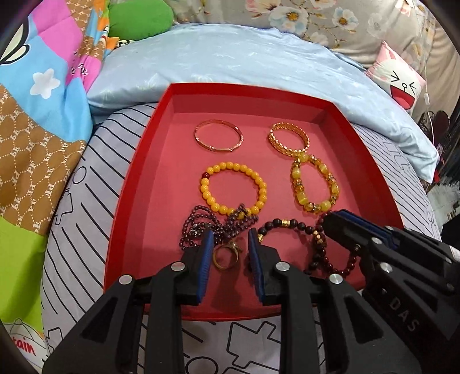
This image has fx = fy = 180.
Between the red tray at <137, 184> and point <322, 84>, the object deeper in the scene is point <322, 84>.
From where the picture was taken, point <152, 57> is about 11.4 inches away.
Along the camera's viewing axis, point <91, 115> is 8.9 inches out.
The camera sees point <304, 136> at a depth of 8.7 inches.
